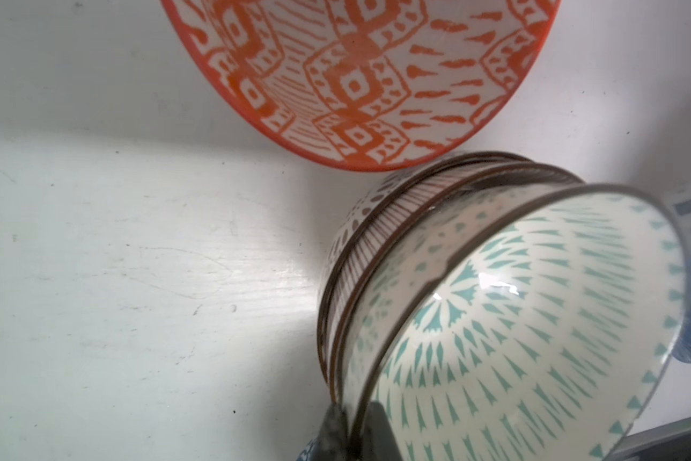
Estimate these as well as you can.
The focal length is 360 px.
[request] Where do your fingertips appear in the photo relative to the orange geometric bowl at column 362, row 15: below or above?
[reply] Below
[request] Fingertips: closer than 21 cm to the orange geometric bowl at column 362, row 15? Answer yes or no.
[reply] Yes
